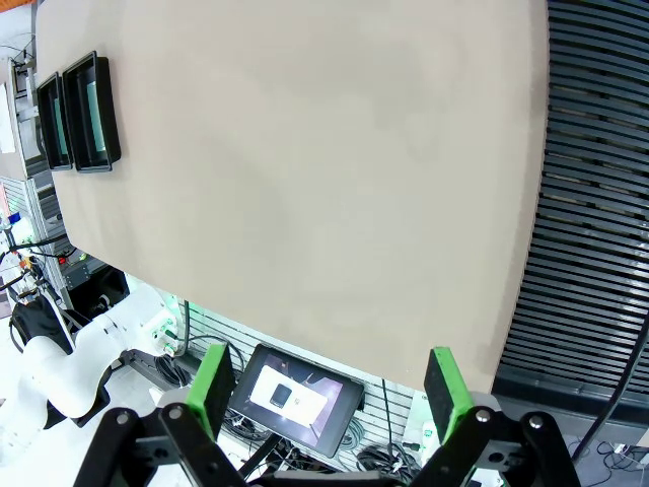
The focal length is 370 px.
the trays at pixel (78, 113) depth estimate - 49.3 cm.
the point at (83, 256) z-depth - 174.7 cm.
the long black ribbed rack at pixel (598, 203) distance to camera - 20.6 cm.
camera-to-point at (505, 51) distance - 21.4 cm.
